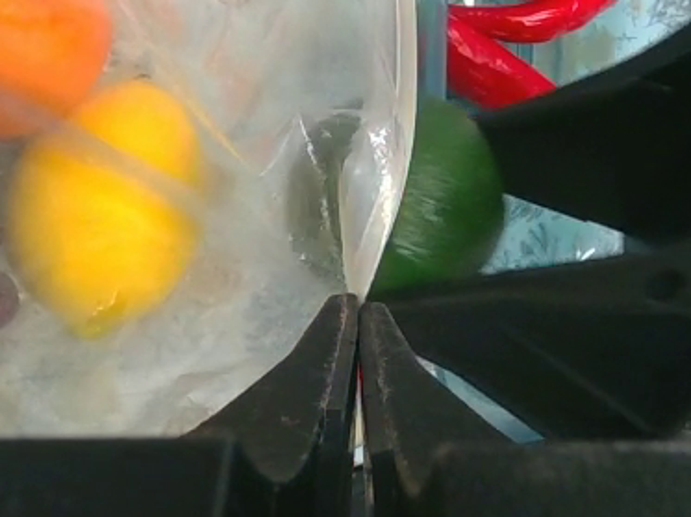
What's the lemon's width?
Answer: 3.0 in
